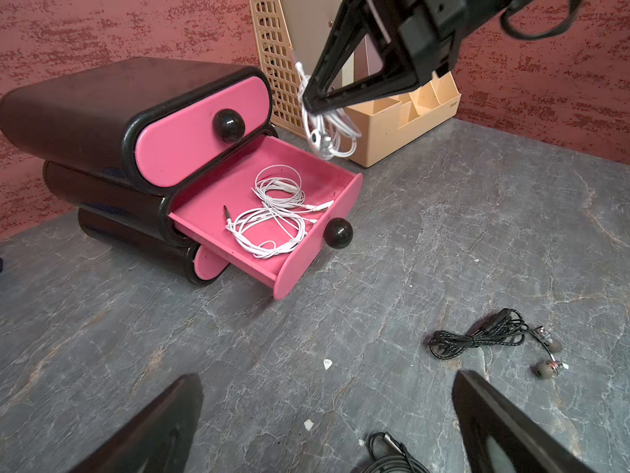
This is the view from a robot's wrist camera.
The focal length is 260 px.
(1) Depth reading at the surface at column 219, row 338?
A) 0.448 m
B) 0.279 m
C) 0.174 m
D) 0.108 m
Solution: B) 0.279 m
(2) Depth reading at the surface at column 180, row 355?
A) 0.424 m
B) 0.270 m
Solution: B) 0.270 m
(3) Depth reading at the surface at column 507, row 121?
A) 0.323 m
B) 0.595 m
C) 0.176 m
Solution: B) 0.595 m
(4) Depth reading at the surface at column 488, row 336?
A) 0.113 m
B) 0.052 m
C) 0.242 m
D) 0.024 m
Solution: C) 0.242 m
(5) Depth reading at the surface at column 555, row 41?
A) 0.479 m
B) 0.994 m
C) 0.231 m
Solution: A) 0.479 m
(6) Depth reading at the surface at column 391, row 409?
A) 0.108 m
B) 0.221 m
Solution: B) 0.221 m
